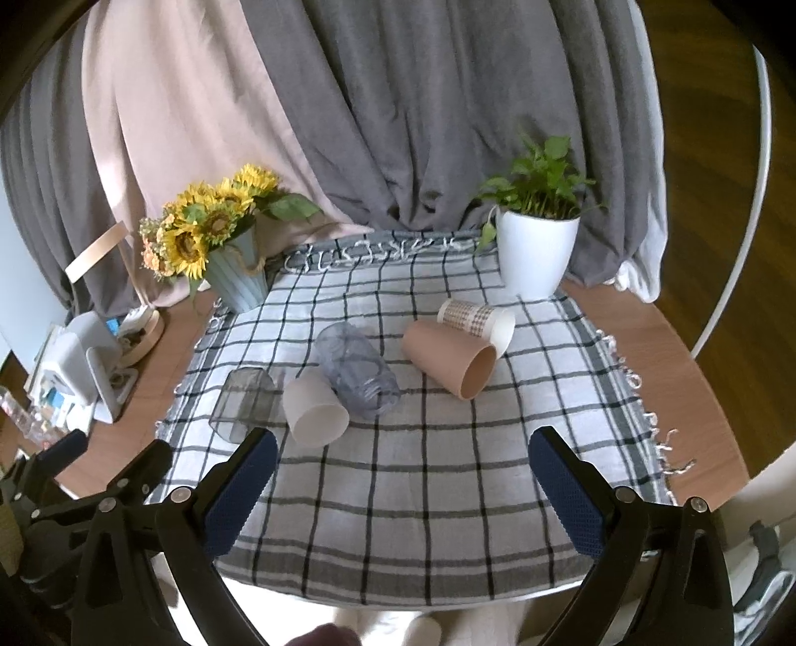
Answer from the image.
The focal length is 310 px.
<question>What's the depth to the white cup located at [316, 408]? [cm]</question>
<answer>31.1cm or so.</answer>
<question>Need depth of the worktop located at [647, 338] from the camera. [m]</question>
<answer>The depth is 0.403m.</answer>
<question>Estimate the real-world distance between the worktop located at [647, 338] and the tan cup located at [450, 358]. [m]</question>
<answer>Around 0.372m.</answer>
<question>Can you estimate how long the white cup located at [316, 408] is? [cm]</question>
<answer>Probably 8.8cm.</answer>
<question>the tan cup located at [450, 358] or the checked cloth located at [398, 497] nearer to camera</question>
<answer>the checked cloth</answer>
